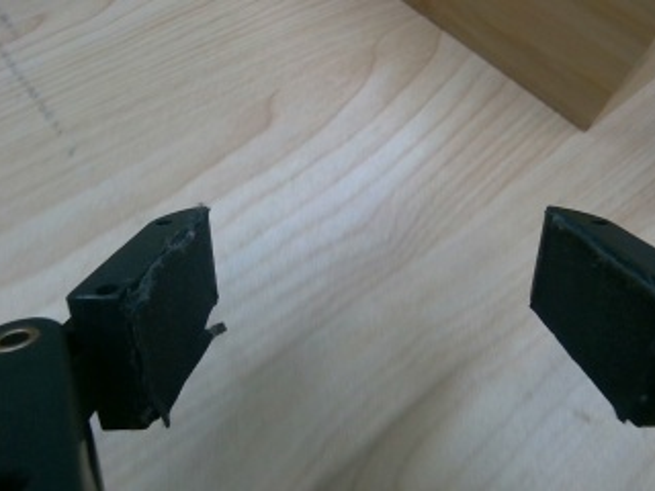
- Would point (x=406, y=99) be more than 8 cm from the camera in this shot?
= yes
- Would the box located at (x=570, y=50) be more than 8.7 cm from the camera in this shot?
= yes
- Would point (x=318, y=136) be more than 30 cm from the camera in this shot?
= no
- Would point (x=285, y=316) be more than 5.2 cm from the camera in this shot?
= yes
- Would point (x=326, y=221) be more than 6.3 cm from the camera in this shot?
= yes
- Would point (x=58, y=332) be more than 10 cm from the camera in this shot?
= no
- What's the z-distance of point (x=598, y=449) from the camera? Report lengths in centimeters.
= 11.1
- how far away is point (x=541, y=395) from the camera in this shot
Report lengths in centimeters.
= 11.7
